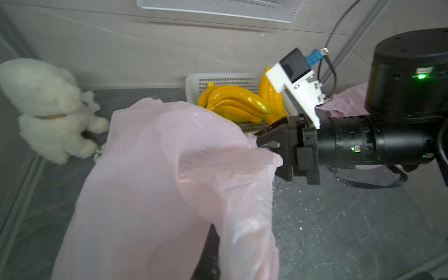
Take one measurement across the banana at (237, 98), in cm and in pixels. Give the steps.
Physical size ≈ 16.3 cm
Endpoints: (209, 95), (265, 101)
Size in the image = sqrt((265 - 209)^2 + (101 - 95)^2) = 56 px
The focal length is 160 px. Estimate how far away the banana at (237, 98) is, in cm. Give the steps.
Distance = focal length * physical size / size in the image = 160 * 16.3 / 56 = 46.6 cm
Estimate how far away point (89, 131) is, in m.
0.457
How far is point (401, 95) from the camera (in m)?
0.139
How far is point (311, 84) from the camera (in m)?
0.196
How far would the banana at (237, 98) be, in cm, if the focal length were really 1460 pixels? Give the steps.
Distance = focal length * physical size / size in the image = 1460 * 16.3 / 56 = 425.0 cm
